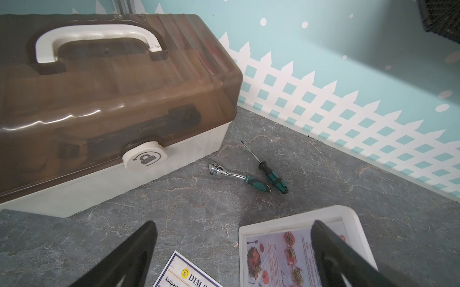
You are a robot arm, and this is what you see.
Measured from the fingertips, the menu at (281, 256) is 168 mm away.
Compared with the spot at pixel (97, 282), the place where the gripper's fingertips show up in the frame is higher.
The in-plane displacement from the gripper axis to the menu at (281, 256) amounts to 66 mm to the right and 140 mm down.
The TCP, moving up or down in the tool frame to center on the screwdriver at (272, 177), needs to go 158 mm down.
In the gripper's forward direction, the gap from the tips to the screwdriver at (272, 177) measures 238 mm.
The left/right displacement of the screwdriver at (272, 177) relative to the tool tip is 96 mm to the right.
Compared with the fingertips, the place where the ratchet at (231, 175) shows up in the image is higher.
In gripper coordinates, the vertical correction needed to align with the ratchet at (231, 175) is 149 mm down.
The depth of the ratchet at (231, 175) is 372 mm.
